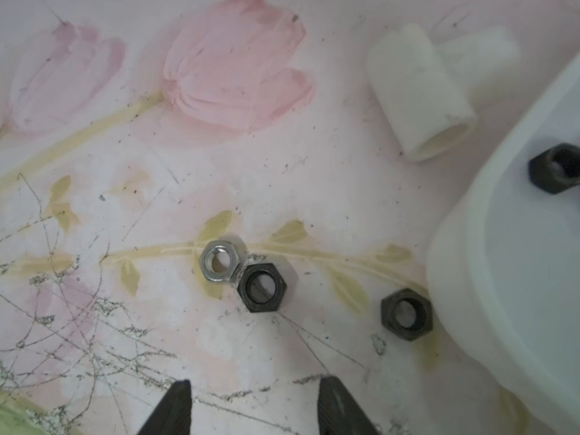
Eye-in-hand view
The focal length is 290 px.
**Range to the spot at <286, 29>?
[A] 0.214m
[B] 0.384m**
[A]

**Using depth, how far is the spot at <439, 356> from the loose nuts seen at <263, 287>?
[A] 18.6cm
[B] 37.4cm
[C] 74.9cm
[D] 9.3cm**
[D]

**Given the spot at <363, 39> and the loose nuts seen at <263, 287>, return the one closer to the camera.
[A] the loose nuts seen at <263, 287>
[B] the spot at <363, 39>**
[A]

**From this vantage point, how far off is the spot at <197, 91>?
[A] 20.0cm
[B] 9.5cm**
[A]

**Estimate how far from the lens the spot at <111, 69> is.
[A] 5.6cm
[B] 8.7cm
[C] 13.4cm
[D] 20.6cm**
[D]

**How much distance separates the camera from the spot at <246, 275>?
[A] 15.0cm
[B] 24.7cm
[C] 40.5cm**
[A]

